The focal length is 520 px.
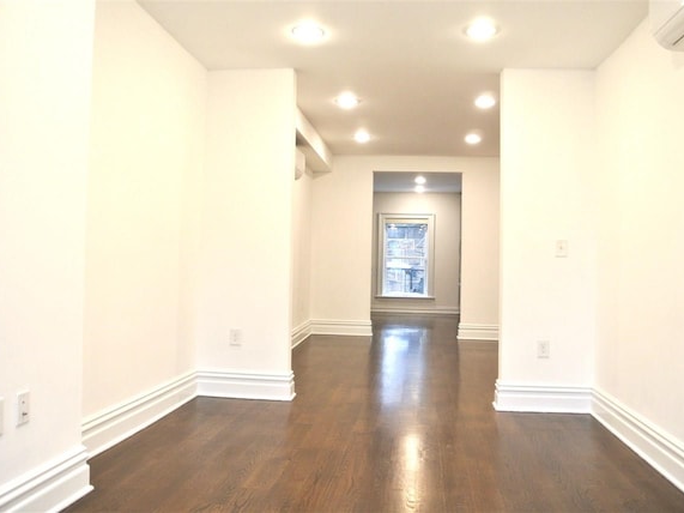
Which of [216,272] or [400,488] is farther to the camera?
[216,272]

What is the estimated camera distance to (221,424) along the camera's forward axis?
308 centimetres

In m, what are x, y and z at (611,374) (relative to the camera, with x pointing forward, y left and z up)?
(3.17, -1.66, -0.73)

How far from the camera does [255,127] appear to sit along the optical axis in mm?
3767

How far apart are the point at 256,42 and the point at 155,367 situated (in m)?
2.11

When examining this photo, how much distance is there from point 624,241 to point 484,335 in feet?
13.3

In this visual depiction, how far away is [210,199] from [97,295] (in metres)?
1.38

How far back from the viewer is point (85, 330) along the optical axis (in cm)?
247

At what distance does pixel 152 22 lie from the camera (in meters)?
2.99

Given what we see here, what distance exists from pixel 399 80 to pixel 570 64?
46.6 inches

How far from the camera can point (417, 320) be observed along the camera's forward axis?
9173 millimetres

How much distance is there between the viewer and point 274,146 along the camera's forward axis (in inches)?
147

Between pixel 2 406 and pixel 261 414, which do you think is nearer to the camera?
pixel 2 406

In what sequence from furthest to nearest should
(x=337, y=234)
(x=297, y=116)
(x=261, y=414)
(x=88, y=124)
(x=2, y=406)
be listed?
(x=337, y=234)
(x=297, y=116)
(x=261, y=414)
(x=88, y=124)
(x=2, y=406)

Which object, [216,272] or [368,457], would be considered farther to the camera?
[216,272]

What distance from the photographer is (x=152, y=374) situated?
3.13m

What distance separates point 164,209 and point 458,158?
15.2ft

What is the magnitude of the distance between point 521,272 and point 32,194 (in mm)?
2874

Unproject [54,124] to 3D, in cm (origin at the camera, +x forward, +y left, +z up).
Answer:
(192, 105, 48)

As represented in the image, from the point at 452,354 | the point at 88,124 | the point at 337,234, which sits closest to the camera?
the point at 88,124

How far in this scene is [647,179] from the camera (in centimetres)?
272

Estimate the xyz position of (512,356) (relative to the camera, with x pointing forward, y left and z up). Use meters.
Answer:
(3.54, -1.17, -0.68)

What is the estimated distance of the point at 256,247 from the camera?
374 cm
